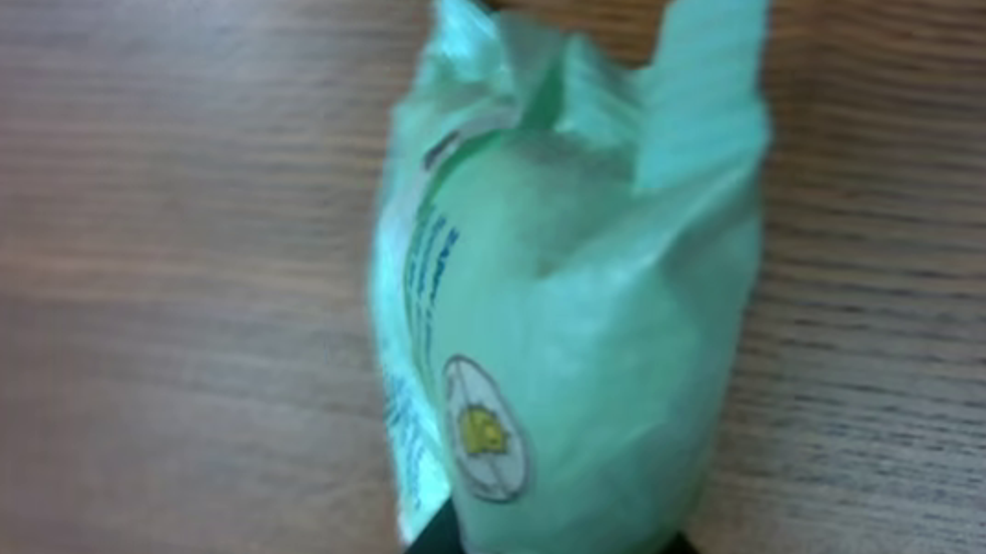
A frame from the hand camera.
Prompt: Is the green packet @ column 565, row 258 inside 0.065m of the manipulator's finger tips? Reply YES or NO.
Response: YES

